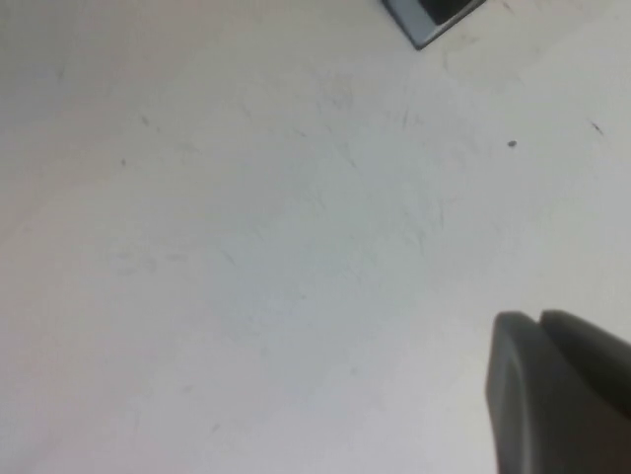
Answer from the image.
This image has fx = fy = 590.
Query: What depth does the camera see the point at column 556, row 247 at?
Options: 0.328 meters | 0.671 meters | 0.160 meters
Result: 0.328 meters
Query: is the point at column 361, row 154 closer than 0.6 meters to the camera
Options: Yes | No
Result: Yes
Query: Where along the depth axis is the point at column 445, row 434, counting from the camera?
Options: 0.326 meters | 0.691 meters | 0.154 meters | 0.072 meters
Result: 0.326 meters
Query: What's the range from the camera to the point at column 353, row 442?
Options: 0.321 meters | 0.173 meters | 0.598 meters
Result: 0.321 meters
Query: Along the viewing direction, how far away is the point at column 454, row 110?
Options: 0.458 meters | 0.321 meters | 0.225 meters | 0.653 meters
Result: 0.321 meters
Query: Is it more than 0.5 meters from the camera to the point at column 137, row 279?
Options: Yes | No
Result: No
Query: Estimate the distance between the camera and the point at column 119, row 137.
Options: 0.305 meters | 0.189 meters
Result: 0.305 meters
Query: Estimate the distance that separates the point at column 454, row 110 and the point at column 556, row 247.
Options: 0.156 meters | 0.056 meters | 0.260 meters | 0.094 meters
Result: 0.094 meters
